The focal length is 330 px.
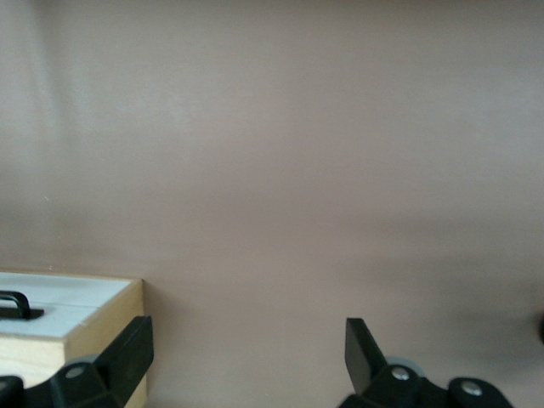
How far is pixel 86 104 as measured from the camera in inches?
21.70

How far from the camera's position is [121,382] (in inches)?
4.74

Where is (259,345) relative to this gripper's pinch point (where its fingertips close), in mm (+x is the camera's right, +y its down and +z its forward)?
(-16, 198, 438)

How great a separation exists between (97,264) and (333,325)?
44.7 centimetres

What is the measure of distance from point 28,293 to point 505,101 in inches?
31.94

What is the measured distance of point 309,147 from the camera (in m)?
0.533

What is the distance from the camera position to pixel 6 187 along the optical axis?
59.4 cm

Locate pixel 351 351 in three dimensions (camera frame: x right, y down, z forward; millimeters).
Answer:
(33, 63, 140)

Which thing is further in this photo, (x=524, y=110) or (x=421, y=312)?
(x=421, y=312)

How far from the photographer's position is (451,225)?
539 millimetres

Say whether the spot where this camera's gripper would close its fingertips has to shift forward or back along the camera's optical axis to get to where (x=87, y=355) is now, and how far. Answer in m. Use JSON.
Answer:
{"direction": "forward", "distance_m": 0.269}

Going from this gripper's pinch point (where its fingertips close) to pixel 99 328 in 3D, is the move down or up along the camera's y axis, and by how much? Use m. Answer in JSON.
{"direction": "down", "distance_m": 0.115}

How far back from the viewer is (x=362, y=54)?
1.648ft

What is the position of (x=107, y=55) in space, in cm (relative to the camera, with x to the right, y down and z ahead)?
(-27.4, -24.6, 53.5)

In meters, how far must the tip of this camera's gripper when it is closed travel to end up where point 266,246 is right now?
0.405

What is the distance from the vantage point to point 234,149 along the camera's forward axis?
1.784 ft

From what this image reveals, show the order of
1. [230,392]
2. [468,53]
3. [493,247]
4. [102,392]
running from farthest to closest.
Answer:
[230,392]
[493,247]
[468,53]
[102,392]

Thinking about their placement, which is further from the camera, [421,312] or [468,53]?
[421,312]

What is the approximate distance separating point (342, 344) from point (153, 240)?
387mm

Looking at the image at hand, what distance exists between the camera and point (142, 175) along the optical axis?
56.5 centimetres

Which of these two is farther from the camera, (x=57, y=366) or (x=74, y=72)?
(x=74, y=72)

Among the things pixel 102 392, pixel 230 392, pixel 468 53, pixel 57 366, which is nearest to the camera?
pixel 102 392

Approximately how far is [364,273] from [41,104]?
626mm

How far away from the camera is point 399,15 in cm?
48.9

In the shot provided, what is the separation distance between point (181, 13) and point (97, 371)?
547 millimetres

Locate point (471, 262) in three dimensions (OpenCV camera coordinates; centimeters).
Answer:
(33.1, 9.6, 54.8)

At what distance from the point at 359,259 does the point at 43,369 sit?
469 millimetres
